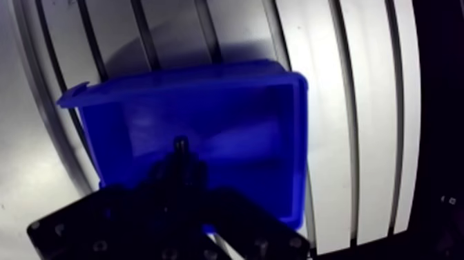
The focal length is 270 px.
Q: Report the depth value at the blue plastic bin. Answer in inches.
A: Approx. 8.4 in.
